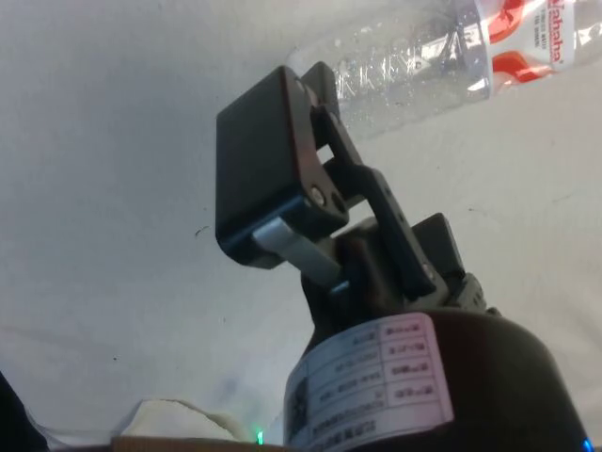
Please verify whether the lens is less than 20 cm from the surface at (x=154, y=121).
Nope
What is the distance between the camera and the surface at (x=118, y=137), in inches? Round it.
16 in
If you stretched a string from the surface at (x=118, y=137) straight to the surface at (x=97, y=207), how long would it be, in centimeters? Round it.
7 cm
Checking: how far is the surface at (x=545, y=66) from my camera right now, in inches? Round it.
13 in
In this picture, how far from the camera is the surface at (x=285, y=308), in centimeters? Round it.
55 cm
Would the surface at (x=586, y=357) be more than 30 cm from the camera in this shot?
Yep
